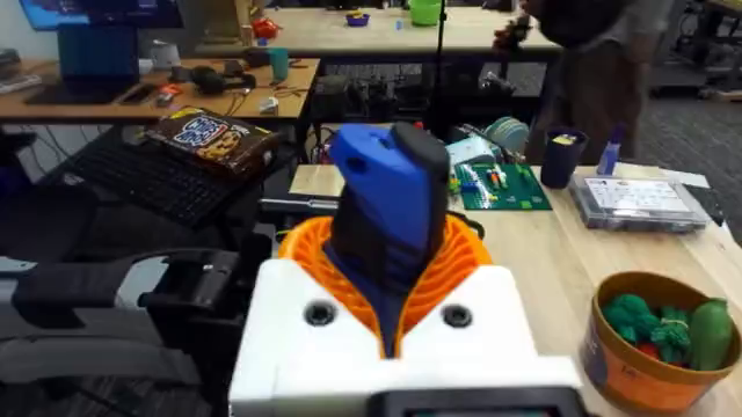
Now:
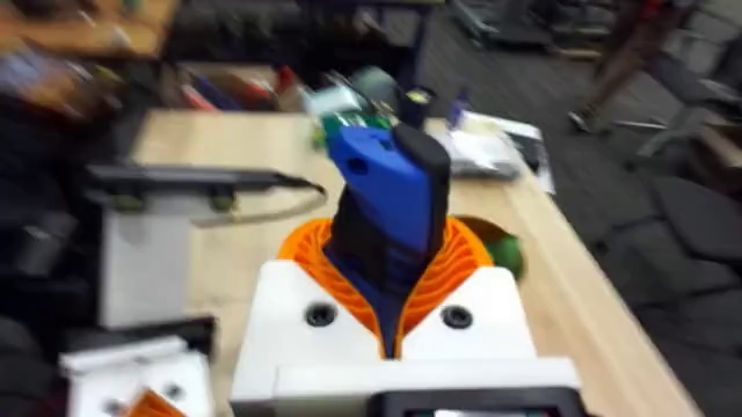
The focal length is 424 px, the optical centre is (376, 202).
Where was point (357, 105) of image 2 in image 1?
[492, 156]
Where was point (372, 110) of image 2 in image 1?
[505, 159]
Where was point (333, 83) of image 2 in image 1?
[467, 135]
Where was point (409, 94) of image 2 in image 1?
[556, 139]
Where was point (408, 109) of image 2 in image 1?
[554, 155]
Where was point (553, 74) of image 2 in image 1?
[711, 118]
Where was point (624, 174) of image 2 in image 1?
out of view
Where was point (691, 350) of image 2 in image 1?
out of view
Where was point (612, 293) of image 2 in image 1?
out of view
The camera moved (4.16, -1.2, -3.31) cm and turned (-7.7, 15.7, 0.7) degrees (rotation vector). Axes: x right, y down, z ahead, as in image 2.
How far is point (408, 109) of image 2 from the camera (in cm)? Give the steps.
Match in image 1: (554, 155)
Lens distortion: small
Without the rotation = (554, 155) rotated by (7.7, -15.7, -0.7) degrees = (430, 100)
Parallax in x = 430 - 408 = 22 px
Pixels from centre = 430 - 376 = 54 px
Depth = (focal length · move right - pixels from centre · move ahead) / parallax = (424 · 4.16 - 54 · (-3.31)) / 22 = (1763.84 - (-178.74)) / 22 = 1942.58 / 22 = 88.3 cm
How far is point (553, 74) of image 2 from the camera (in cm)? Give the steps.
Match in image 1: (711, 118)
Lens distortion: small
Without the rotation = (711, 118) rotated by (7.7, -15.7, -0.7) degrees = (559, 71)
Parallax in x = 559 - 553 = 6 px, too small to triangulate
Depth by eye ≈ 359.1 cm
